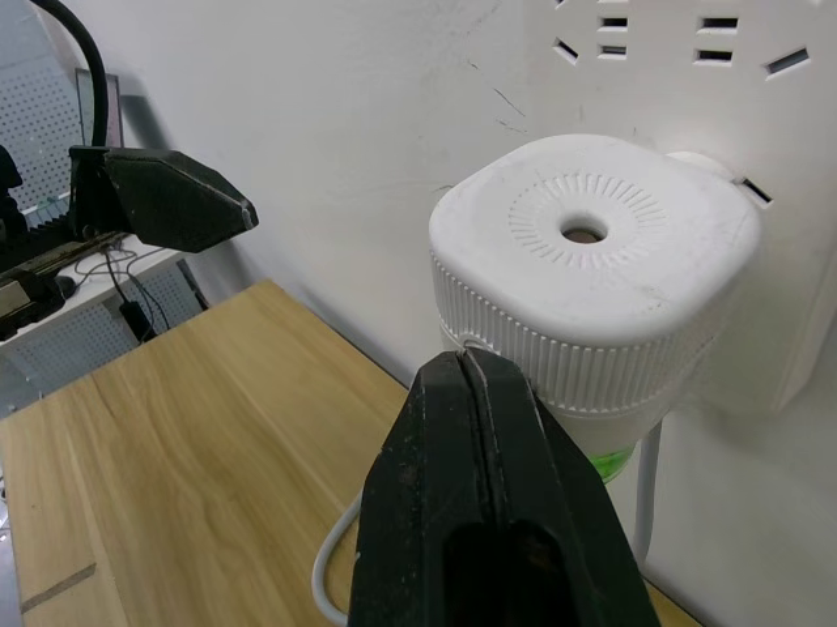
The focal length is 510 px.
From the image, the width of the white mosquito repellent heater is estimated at 2.2 inches.
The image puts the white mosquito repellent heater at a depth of 3.5 inches.
